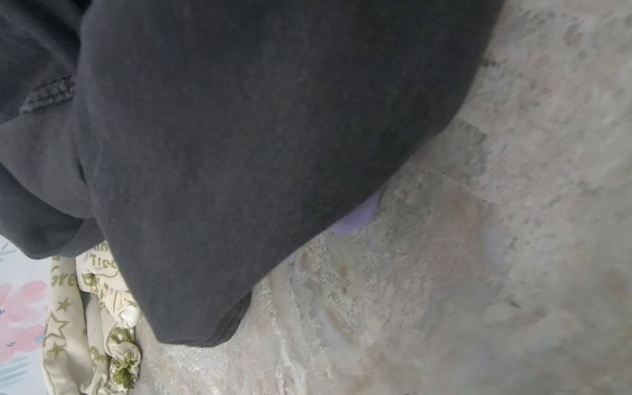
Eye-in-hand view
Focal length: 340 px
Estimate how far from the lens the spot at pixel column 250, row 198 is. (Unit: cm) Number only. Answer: 9.5
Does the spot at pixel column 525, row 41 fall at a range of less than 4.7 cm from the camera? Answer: Nope.
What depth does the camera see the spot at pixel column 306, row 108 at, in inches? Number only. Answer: 3.2
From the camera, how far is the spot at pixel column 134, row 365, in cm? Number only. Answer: 30.0
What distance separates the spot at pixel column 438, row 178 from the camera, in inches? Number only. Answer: 4.7
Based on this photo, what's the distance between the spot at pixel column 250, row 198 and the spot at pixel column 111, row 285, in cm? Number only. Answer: 22.2
